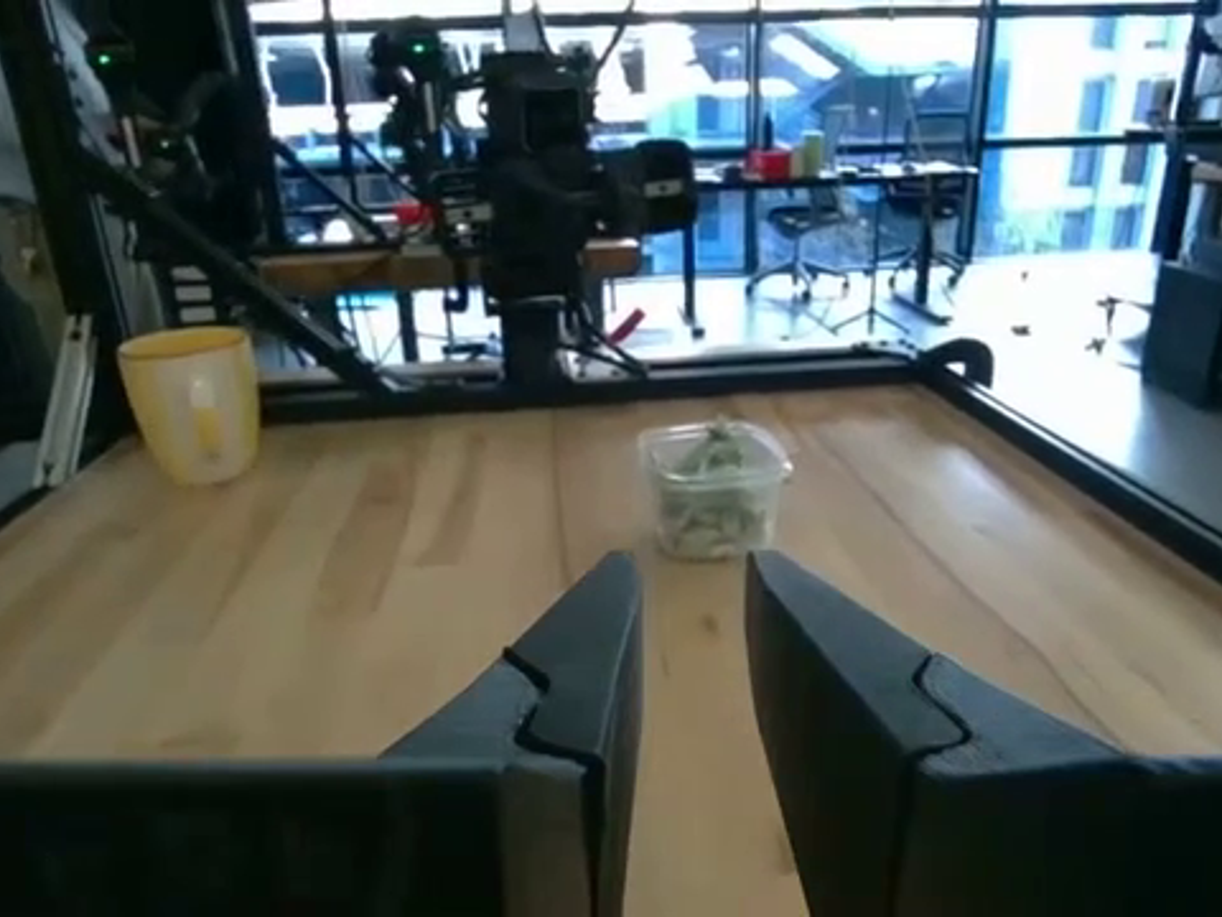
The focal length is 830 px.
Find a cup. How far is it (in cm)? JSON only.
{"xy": [187, 368], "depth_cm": 56.4}
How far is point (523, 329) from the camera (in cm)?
74.3
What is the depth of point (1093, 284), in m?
4.117
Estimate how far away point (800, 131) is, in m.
4.243
